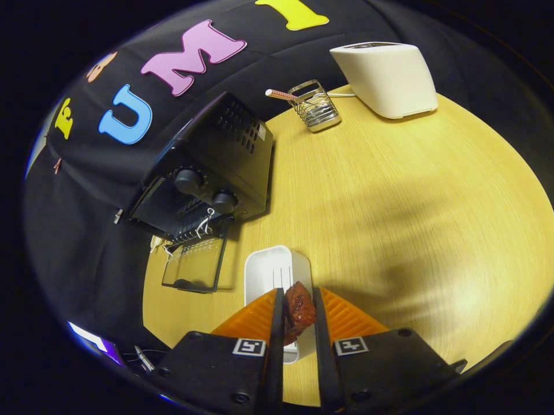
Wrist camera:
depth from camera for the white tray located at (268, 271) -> 9.2 in
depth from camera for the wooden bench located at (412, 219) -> 6.7 in
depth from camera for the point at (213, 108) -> 10.3 in
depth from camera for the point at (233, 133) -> 11.4 in
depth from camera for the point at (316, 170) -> 12.1 in
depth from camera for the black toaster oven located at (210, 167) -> 8.9 in
